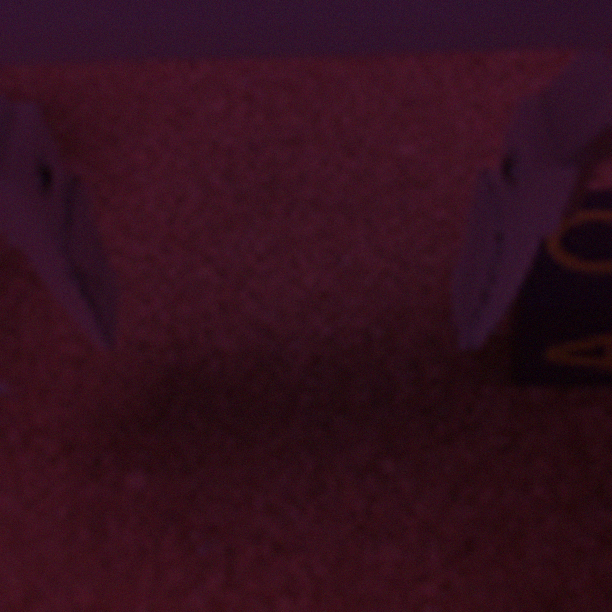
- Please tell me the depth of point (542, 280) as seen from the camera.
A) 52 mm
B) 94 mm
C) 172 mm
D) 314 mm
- C) 172 mm
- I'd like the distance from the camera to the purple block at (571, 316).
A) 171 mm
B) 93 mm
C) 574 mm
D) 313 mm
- A) 171 mm
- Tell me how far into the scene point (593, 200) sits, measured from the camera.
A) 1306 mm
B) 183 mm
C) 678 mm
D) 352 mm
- B) 183 mm
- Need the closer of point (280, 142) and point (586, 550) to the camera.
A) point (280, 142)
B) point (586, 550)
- B) point (586, 550)
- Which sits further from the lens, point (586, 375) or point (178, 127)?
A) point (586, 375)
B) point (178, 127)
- B) point (178, 127)
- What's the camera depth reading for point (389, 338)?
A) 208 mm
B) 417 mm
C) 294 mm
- A) 208 mm
